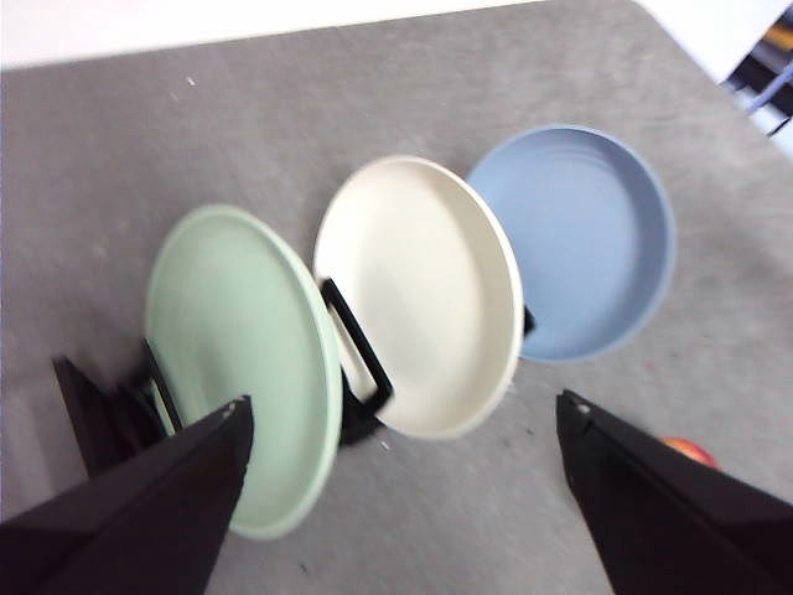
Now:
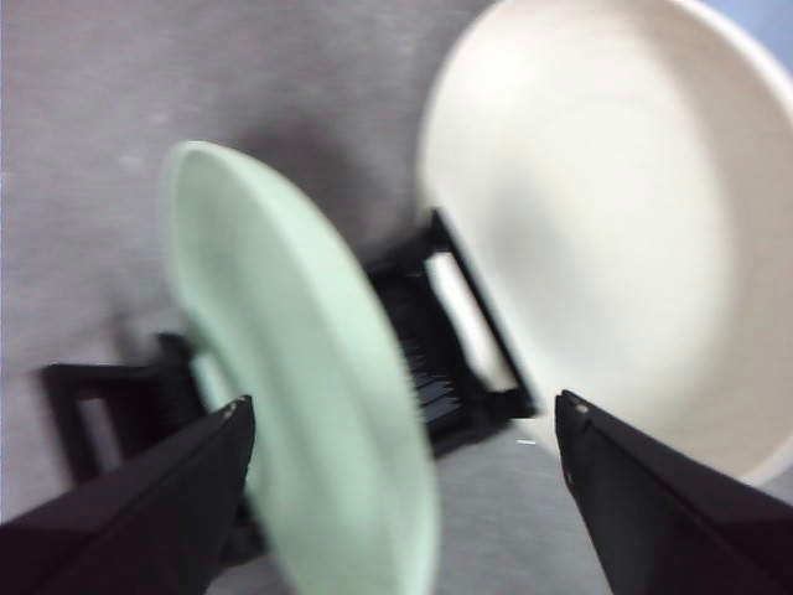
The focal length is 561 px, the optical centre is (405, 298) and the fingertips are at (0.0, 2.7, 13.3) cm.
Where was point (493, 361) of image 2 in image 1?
[362, 379]
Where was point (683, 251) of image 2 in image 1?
[459, 295]
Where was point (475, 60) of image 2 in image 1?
[349, 199]
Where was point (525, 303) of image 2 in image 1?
[381, 341]
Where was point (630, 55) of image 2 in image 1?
[425, 197]
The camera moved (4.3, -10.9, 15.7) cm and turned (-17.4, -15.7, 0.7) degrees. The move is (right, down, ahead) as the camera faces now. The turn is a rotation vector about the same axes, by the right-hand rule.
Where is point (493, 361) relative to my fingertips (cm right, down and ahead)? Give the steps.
Match in image 1: (362, 379)
Lens distortion: small
Corrected for the turn = (362, 379) rotated by (17.4, 15.7, -0.7) degrees = (519, 206)
Parallax in y = 206 - 361 = -155 px
Pixels from centre = 206 - 298 = -92 px
Depth = (focal length × move down - pixels from centre × move ahead) / parallax = (561 × (-10.9) - (-92) × 15.7) / (-155) = (-6114.9 - (-1444.4)) / (-155) = -4670.5 / (-155) = 30.1 cm
Right of the camera = (x - centre x) × depth / focal length = (493 - 405) × 30.1 / 561 = 4.7 cm
Down from the camera = (y - centre y) × depth / focal length = (361 - 298) × 30.1 / 561 = 3.4 cm
Offset = (right, down, depth) - fingertips = (4.7, 3.4, 30.1) - (0.0, 2.7, 13.3) = (4.7, 0.7, 16.8) cm
Would closing now pinch that exact spot? no
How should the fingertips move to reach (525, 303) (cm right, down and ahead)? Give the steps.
Match in image 1: (381, 341)
Lens distortion: small
Corrected for the turn = (381, 341) rotated by (17.4, 15.7, -0.7) degrees = (539, 165)
Parallax in y = 165 - 303 = -138 px
Pixels from centre = 165 - 298 = -133 px
Depth = (focal length × move down - pixels from centre × move ahead) / parallax = (561 × (-10.9) - (-133) × 15.7) / (-138) = (-6114.9 - (-2088.1)) / (-138) = -4026.8 / (-138) = 29.2 cm
Right of the camera = (x - centre x) × depth / focal length = (525 - 405) × 29.2 / 561 = 6.2 cm
Down from the camera = (y - centre y) × depth / focal length = (303 - 298) × 29.2 / 561 = 0.3 cm
Offset = (right, down, depth) - fingertips = (6.2, 0.3, 29.2) - (0.0, 2.7, 13.3) = (6.2, -2.4, 15.9) cm
Would closing now pinch that exact spot? no
